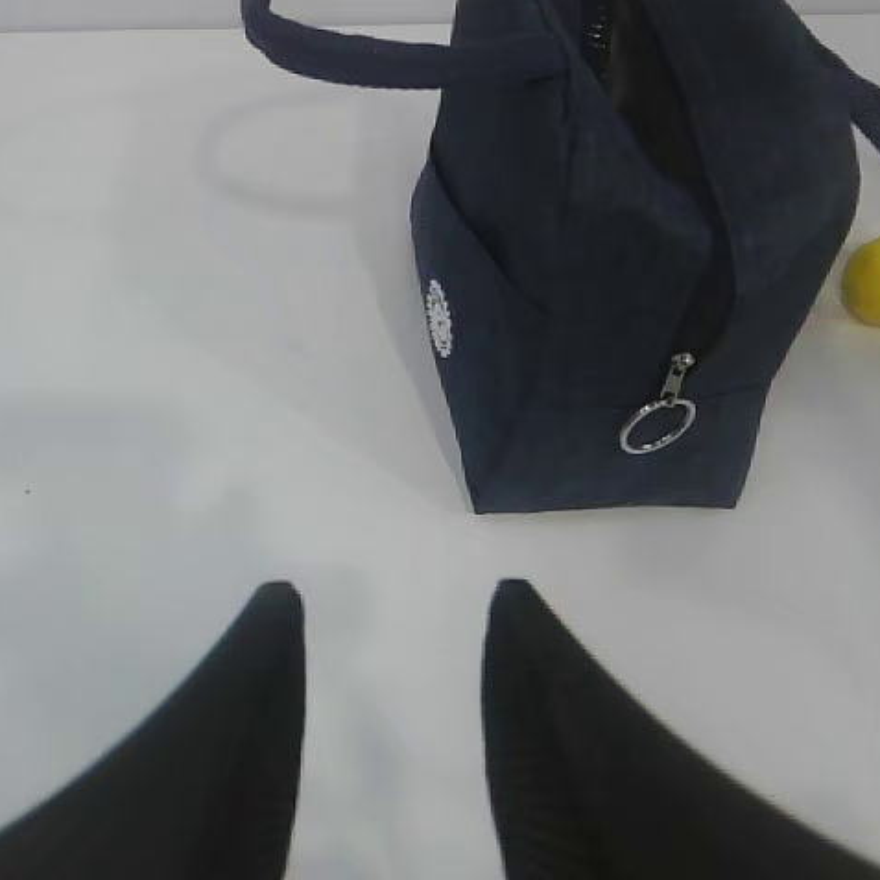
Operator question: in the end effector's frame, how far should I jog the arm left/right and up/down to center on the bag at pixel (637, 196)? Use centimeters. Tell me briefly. Go 8.2 cm to the right and 3.0 cm up.
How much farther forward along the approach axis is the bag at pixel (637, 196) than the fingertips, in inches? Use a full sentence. The along-axis distance from the fingertips to the bag at pixel (637, 196) works out to 8.1 in.
